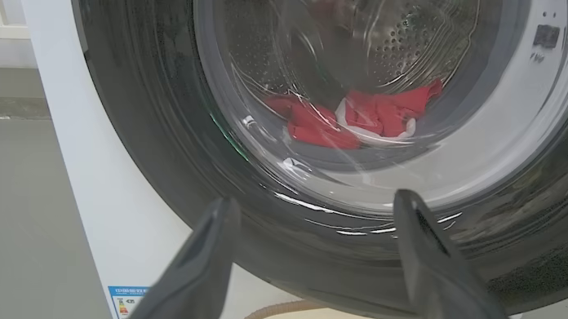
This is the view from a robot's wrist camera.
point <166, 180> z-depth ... 37 cm
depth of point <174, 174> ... 37 cm
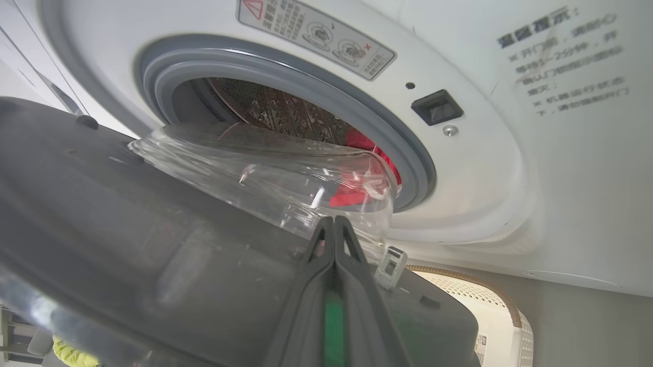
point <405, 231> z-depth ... 36 cm
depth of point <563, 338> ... 35 cm
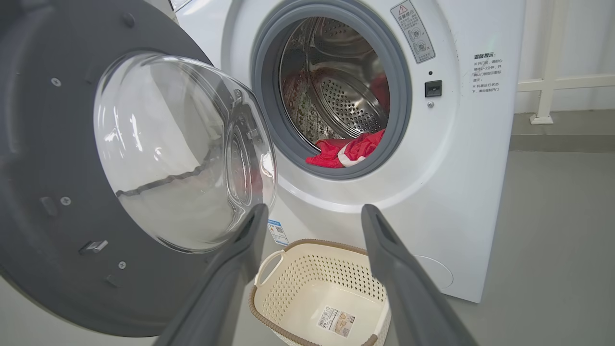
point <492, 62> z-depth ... 25 cm
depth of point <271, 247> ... 75 cm
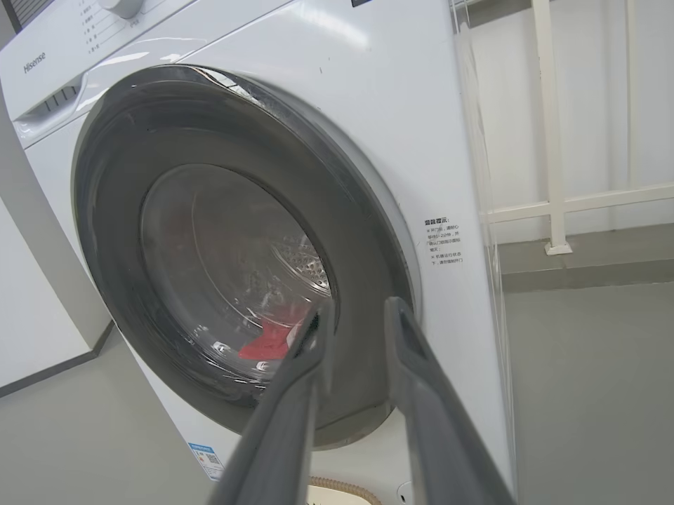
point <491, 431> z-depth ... 35 cm
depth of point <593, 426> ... 53 cm
